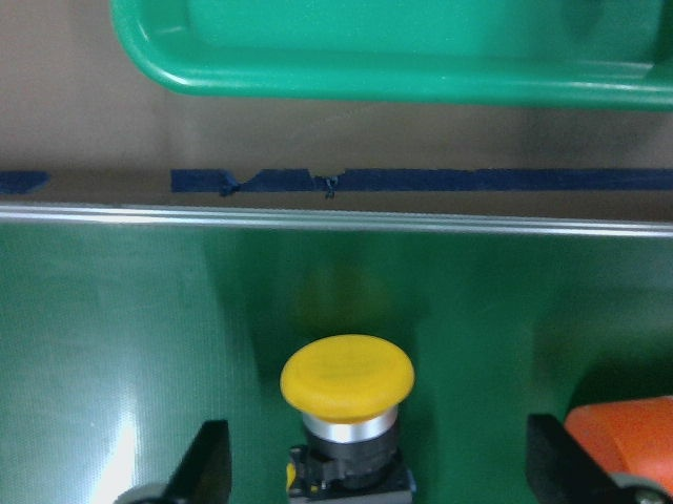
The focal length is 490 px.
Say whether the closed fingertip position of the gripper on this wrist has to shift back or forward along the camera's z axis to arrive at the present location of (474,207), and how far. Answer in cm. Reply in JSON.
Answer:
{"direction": "forward", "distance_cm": 6.2}

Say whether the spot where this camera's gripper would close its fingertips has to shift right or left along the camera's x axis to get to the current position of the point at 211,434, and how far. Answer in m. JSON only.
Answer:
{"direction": "left", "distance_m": 0.047}

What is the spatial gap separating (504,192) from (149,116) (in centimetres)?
15.8

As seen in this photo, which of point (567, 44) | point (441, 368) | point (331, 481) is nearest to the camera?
point (331, 481)

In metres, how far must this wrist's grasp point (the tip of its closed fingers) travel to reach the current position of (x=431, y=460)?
0.030

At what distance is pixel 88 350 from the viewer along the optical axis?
0.152 meters

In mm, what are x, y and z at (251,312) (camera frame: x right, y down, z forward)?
(-27, 19, 155)

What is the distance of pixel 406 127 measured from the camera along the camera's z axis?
0.212m

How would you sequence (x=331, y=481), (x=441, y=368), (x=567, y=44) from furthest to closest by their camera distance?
(x=567, y=44), (x=441, y=368), (x=331, y=481)

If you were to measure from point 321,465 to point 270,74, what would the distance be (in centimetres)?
13.4

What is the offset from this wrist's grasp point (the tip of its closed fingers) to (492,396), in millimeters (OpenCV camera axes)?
(41, -8, 9)

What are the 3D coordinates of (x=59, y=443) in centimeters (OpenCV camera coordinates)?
(-9.1, 6.3, 15.9)

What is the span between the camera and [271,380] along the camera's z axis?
161mm

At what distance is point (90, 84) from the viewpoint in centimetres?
20.0

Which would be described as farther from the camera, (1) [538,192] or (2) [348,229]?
(1) [538,192]

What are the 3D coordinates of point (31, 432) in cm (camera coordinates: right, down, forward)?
(-9.9, 5.8, 15.7)

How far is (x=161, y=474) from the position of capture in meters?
0.165

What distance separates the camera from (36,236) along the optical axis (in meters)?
0.142

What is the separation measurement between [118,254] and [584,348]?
0.506 ft

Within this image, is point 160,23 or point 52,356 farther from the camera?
point 160,23

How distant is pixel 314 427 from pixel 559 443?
6.6cm

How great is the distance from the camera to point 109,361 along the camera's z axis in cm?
15.4

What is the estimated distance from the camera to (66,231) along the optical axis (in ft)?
0.468

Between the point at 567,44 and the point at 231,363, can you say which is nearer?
the point at 231,363

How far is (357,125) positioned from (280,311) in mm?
95

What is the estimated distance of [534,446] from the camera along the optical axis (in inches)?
5.48

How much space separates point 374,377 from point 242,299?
4.7cm
